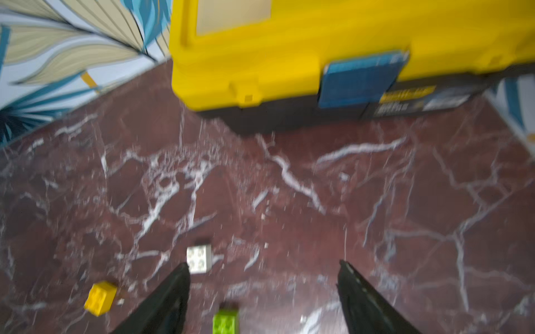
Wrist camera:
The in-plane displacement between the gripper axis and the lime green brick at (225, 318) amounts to 2.1 inches to the left and 8.2 inches down.
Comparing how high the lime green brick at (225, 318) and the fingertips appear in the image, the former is lower.
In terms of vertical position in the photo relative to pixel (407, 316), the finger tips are further up.
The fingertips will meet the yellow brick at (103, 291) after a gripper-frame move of 10.5 inches to the left, 8.9 inches down and 4.9 inches forward.
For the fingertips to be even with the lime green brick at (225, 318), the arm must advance 3.2 inches.
